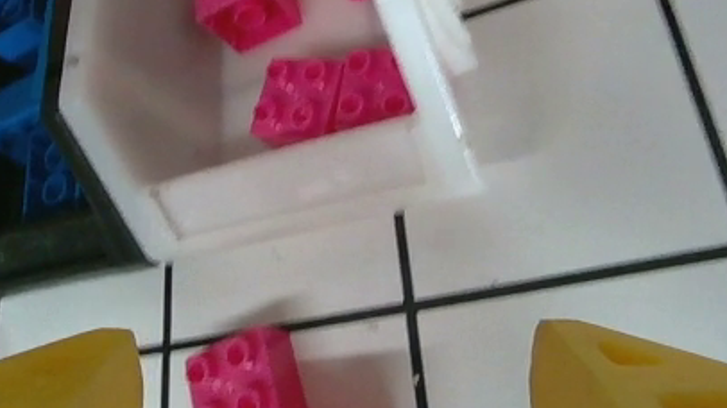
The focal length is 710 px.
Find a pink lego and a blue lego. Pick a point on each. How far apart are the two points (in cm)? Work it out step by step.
Pink lego: pixel (242, 380), depth ~ 22.5 cm
Blue lego: pixel (17, 4), depth ~ 33.5 cm
Offset across the image ~ 18.0 cm
Depth offset = 33.5 - 22.5 = 11.0 cm
Distance = sqrt(offset across the image**2 + depth offset**2) = sqrt(18.0**2 + 11.0**2) = 21.1 cm
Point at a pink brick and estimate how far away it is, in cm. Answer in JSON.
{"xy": [242, 0], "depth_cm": 27.5}
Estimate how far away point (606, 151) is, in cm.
21.8
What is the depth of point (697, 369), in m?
0.07
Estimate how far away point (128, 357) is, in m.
0.09
